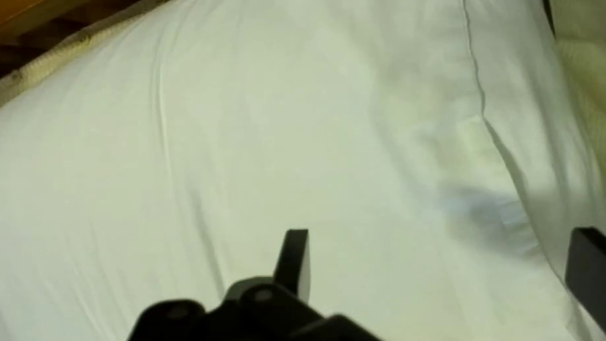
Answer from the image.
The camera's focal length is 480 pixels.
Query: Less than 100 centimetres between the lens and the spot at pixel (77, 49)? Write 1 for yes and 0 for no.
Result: 1
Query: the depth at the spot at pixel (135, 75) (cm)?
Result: 35.3 centimetres
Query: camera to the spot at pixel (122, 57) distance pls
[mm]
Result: 366 millimetres
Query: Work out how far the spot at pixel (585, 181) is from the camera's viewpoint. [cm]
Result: 30.0 centimetres
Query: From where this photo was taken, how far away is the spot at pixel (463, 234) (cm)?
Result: 29.0 centimetres
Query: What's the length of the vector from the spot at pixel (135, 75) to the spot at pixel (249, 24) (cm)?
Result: 9.7 centimetres
